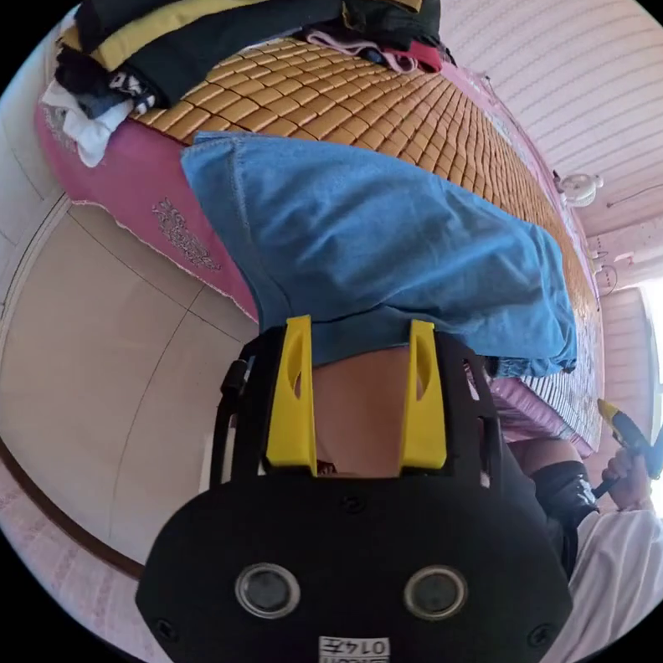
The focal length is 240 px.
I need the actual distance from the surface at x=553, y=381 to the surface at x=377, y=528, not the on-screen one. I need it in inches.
About 22.3 in.
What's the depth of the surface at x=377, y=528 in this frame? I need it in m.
About 0.042 m.
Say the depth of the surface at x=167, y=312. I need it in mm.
About 652 mm.
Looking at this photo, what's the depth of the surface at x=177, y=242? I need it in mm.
About 358 mm.
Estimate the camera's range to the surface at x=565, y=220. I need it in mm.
About 820 mm.
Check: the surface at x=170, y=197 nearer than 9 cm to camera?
No.
